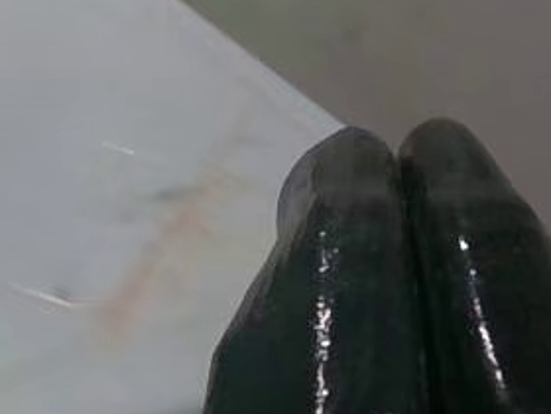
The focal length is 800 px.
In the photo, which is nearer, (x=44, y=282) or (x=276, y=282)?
(x=276, y=282)

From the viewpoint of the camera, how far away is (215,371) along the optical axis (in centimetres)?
6.7

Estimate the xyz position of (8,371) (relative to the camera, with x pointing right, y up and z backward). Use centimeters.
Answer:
(-7.8, -4.7, -24.9)

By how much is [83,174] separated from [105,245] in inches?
2.24

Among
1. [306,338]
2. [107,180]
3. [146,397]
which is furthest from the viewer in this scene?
[107,180]

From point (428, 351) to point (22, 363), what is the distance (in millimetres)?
208

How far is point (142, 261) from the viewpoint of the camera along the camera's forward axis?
0.300 m

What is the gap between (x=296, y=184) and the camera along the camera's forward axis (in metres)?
0.083

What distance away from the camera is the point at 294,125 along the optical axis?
0.414 metres

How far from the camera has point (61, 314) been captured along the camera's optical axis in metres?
0.272

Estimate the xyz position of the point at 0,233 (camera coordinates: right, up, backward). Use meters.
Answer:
(-0.102, -0.009, -0.309)

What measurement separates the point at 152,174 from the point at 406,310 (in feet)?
0.980

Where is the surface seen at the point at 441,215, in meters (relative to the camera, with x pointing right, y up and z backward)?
(0.015, -0.001, -0.074)

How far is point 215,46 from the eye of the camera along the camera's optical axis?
51.8 cm

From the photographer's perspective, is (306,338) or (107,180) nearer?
(306,338)

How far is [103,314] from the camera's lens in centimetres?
27.4

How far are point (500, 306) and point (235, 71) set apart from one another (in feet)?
1.383

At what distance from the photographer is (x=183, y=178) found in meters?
0.357

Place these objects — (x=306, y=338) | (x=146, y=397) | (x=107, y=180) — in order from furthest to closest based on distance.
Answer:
(x=107, y=180), (x=146, y=397), (x=306, y=338)

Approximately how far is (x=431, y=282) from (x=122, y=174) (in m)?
0.297

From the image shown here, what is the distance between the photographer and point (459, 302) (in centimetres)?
6.6

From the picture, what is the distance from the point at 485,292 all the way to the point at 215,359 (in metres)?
0.023

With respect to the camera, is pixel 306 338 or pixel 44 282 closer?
pixel 306 338
